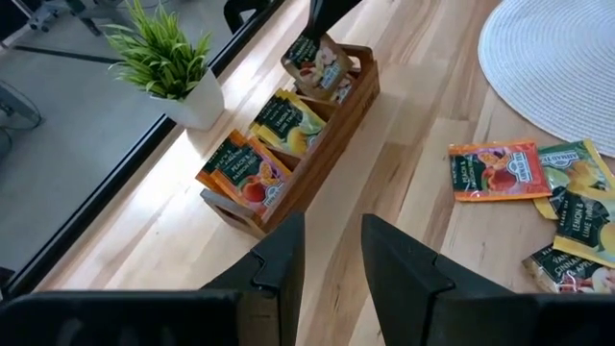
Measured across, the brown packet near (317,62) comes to 6.8 centimetres.
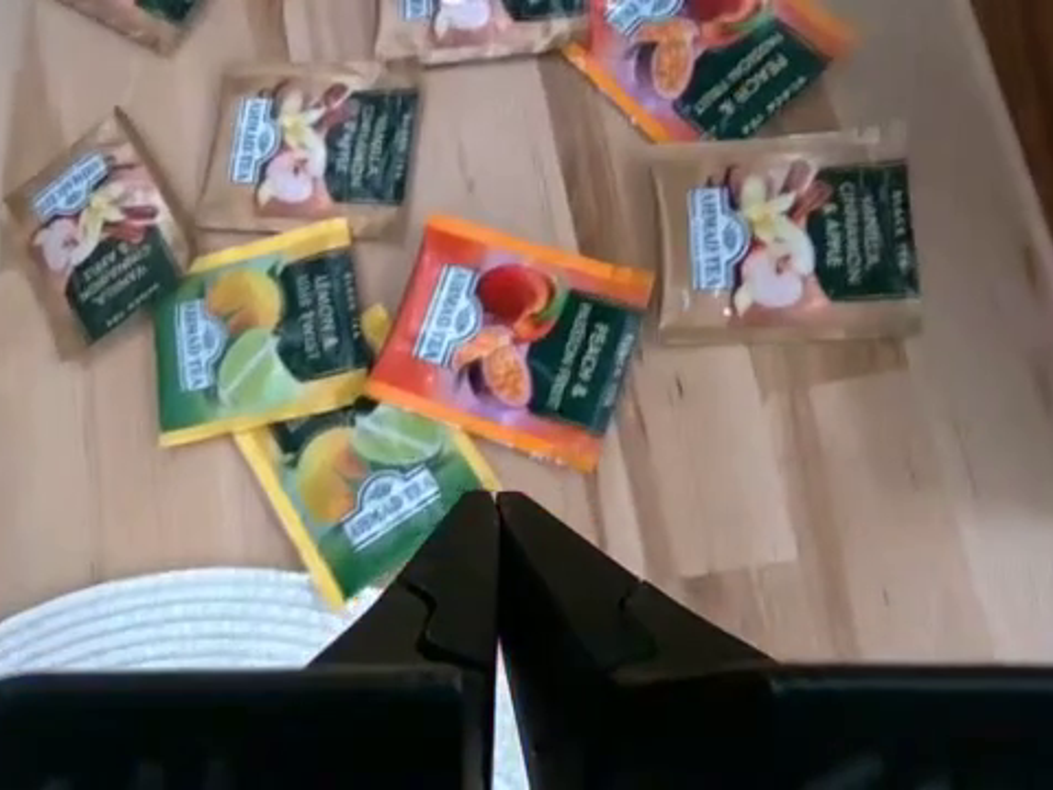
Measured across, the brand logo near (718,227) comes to 1.8 centimetres.
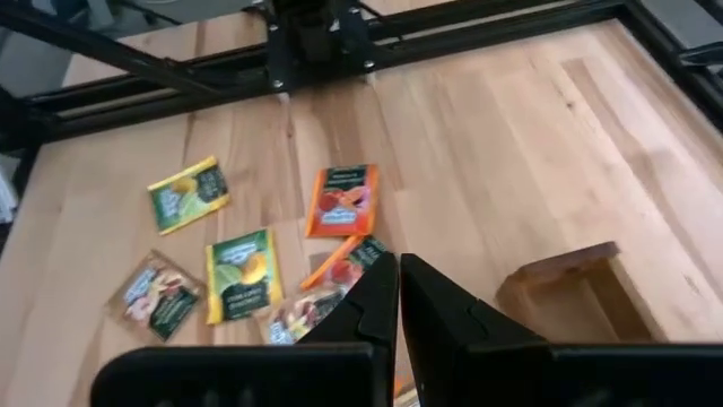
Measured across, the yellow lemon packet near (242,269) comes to 6.6 centimetres.
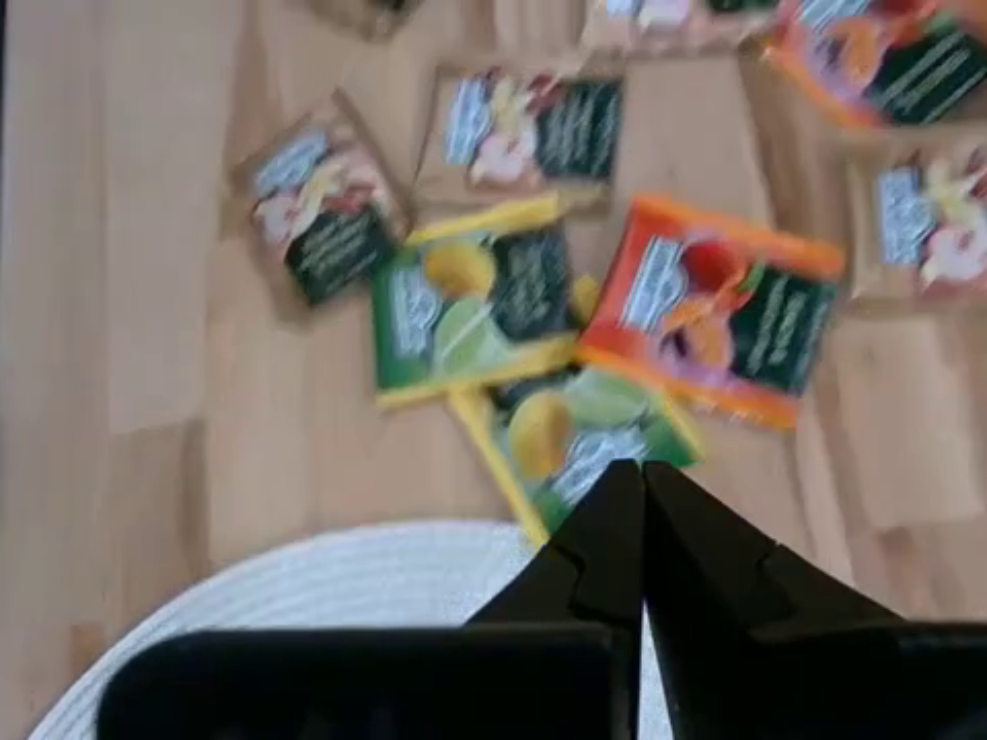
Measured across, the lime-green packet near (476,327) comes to 7.2 centimetres.
